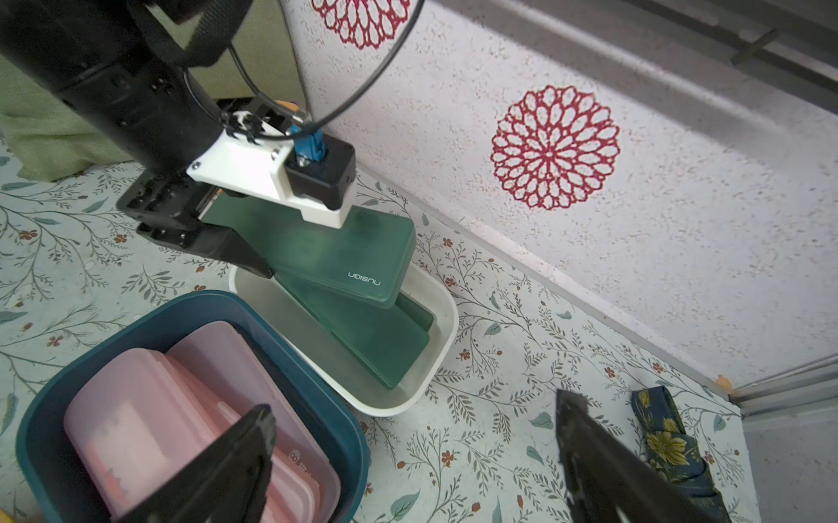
Q1. Relative to the gripper, is the blue floral cloth strip seen at x=676, y=460 on the left?
A1. No.

Q2. Does pointing the jaws straight at the blue floral cloth strip seen at x=676, y=460 require an upward or a downward shift in the gripper camera image? Answer in a sentence.
A2. In image space, the end effector points at the blue floral cloth strip seen at x=676, y=460 after moving down.

Q3. Forward distance along the gripper's axis, fingertips to the blue floral cloth strip seen at x=676, y=460 (cm)? No need to be exact. Answer in a sentence.
A3. The fingertips would come level with the blue floral cloth strip seen at x=676, y=460 after a forward move of 14 cm.

